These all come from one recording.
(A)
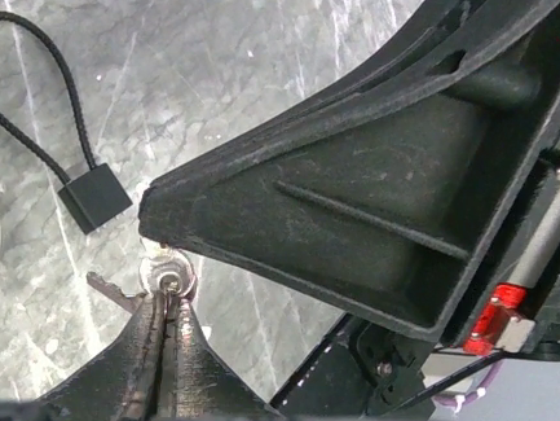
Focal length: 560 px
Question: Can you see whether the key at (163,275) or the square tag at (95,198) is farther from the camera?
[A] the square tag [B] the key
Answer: A

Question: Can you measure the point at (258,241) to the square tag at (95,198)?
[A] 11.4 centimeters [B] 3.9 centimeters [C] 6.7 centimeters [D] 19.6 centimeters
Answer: D

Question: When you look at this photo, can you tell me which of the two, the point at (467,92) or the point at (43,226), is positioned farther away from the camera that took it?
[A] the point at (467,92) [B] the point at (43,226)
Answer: B

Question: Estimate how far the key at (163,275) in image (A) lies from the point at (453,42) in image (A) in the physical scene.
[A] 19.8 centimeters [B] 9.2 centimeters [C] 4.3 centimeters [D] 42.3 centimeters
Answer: B

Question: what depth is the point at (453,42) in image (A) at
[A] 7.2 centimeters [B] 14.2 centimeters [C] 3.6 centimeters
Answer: B

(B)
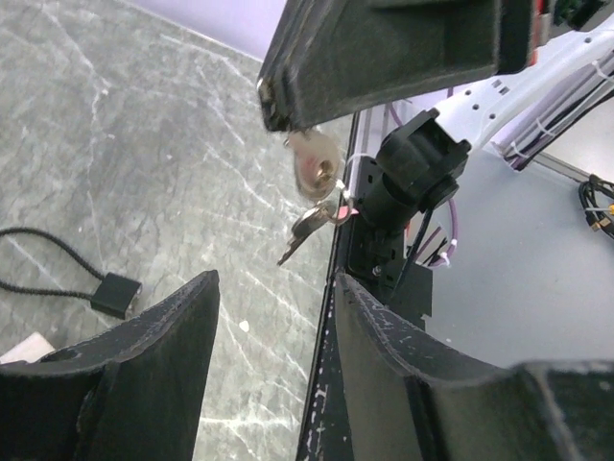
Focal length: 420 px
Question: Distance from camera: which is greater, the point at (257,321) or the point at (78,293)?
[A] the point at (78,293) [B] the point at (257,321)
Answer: B

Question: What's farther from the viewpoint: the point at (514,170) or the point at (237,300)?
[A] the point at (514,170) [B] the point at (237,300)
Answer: A

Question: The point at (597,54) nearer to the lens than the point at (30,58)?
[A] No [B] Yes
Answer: B

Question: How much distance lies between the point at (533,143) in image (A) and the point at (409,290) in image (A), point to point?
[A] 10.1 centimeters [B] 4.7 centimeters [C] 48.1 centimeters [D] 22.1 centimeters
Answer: B

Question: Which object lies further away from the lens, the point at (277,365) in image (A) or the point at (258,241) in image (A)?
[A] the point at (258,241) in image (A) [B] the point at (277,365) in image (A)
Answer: B

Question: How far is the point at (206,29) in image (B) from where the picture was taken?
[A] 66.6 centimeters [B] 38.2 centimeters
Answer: A

